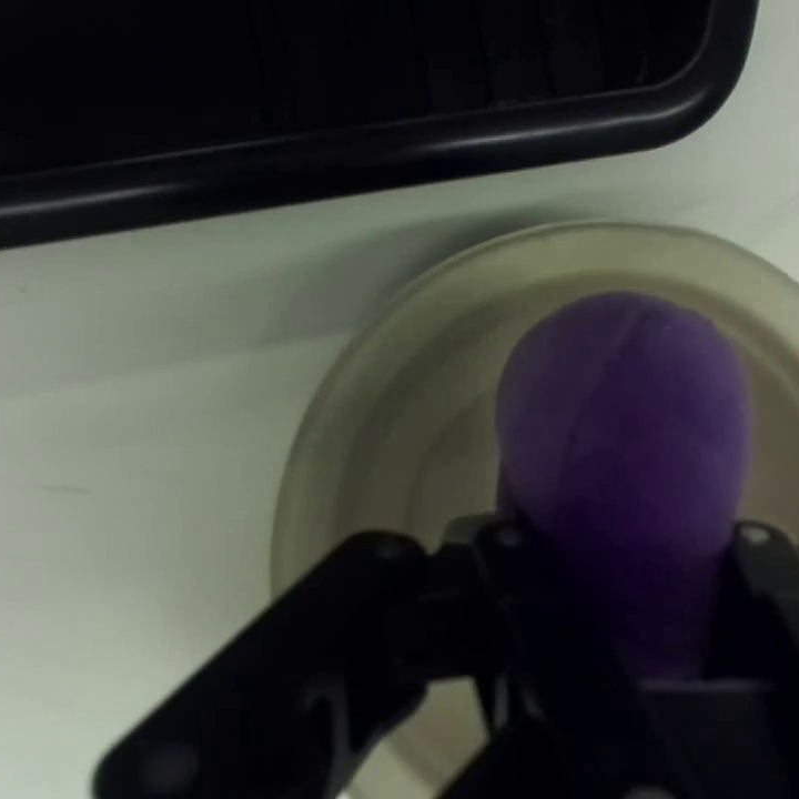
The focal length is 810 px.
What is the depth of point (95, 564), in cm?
20.5
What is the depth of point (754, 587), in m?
0.115
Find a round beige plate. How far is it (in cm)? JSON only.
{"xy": [406, 444], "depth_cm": 20.0}
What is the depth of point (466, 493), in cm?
21.3
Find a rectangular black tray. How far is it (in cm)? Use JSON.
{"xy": [277, 173], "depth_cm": 18.1}
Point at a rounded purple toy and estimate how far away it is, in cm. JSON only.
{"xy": [624, 411], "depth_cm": 12.5}
